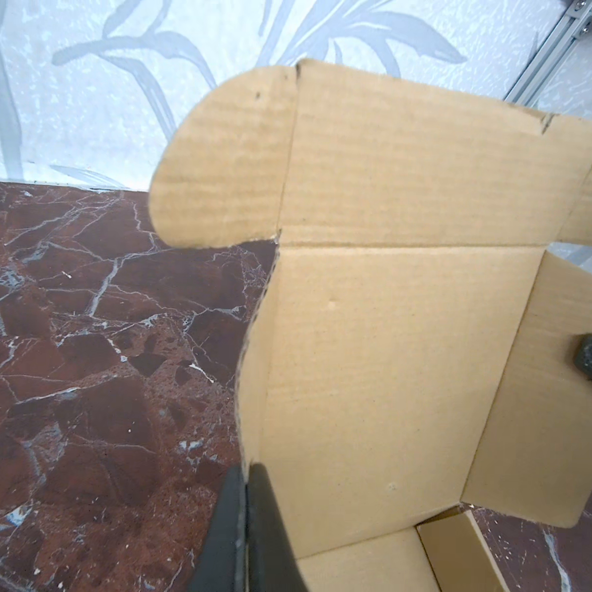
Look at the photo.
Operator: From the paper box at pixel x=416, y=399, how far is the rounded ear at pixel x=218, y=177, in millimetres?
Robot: 135
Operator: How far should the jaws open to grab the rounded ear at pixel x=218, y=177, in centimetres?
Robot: 2.9
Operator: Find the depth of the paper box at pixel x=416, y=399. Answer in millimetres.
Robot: 155
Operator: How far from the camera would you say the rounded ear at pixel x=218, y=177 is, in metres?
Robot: 0.079
